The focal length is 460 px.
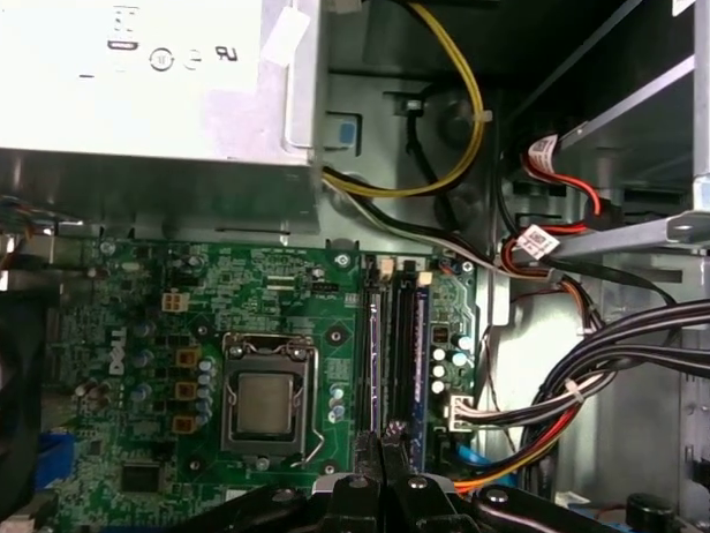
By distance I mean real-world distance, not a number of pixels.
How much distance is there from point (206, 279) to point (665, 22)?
9.12 inches

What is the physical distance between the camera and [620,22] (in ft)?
0.565

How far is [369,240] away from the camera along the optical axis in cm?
27.4

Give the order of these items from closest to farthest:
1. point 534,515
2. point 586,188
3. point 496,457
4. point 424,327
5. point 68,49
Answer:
point 534,515, point 68,49, point 586,188, point 424,327, point 496,457

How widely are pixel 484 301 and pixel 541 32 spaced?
145 millimetres

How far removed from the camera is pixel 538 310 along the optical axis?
28.3cm

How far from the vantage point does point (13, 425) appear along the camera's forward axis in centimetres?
19.3

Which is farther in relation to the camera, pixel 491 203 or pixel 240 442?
pixel 491 203

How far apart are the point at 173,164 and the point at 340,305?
0.495 feet

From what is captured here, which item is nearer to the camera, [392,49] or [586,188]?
[586,188]

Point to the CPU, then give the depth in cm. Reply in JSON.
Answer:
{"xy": [263, 406], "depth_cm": 24.9}

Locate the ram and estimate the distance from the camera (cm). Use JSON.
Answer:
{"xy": [416, 359], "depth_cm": 24.7}

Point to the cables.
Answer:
(606,363)

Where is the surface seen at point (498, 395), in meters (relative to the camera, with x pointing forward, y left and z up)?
(0.276, -0.087, -0.078)

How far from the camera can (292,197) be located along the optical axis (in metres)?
0.167

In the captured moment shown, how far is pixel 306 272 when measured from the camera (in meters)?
0.261

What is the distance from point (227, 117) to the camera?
12.1 centimetres

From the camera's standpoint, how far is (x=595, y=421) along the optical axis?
284mm

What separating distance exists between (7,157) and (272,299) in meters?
0.151

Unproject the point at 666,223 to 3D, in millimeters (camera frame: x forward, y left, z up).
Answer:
(136, -93, 13)
